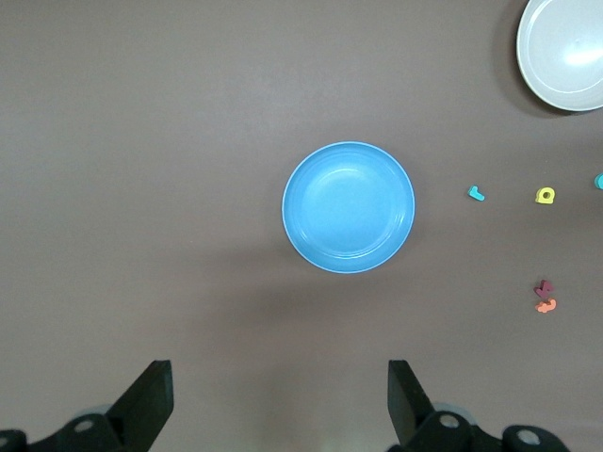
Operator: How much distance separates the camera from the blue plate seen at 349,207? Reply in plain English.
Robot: Its depth is about 22.0 in.
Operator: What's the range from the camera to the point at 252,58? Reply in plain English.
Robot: Its depth is about 20.6 in.
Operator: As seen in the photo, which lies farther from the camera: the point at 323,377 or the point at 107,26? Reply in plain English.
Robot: The point at 323,377 is further.
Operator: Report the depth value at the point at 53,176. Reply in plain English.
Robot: Its depth is about 21.6 in.
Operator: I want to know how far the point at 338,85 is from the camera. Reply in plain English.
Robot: Somewhere near 20.9 in.
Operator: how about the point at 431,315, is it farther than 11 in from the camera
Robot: yes
